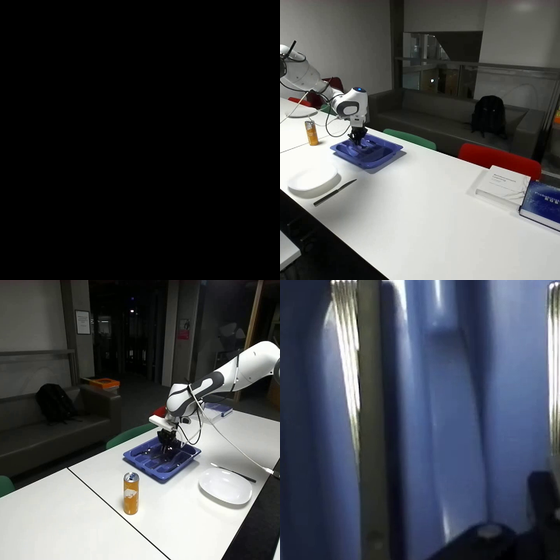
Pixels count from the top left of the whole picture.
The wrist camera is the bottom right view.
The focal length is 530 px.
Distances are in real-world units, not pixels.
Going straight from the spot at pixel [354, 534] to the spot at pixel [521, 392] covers 9.0 cm.
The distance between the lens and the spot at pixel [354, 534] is 22.4 cm.
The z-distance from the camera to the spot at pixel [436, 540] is 22.2 cm.
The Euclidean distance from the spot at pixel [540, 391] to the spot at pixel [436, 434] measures 4.5 cm.
